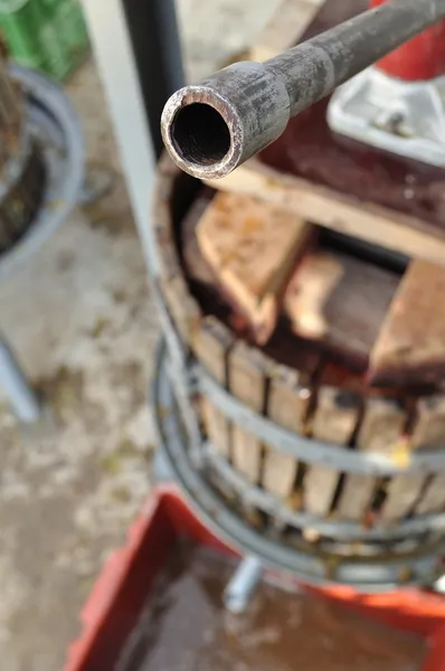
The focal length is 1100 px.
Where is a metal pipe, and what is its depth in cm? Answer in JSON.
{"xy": [243, 584], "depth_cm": 129.6}
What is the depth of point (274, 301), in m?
0.88
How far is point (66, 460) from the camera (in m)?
1.56
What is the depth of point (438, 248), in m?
0.81
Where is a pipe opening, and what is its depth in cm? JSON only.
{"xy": [200, 134], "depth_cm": 50.8}
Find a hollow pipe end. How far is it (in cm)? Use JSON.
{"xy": [202, 132], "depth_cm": 50.8}
